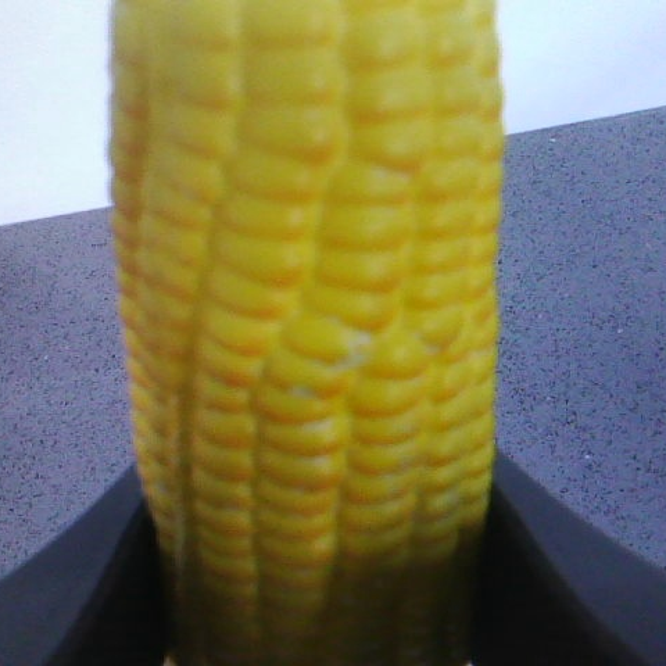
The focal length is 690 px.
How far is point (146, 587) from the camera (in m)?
0.090
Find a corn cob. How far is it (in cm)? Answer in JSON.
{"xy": [305, 149], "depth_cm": 6.9}
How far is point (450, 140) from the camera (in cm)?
7.3
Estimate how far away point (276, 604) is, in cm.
8.8
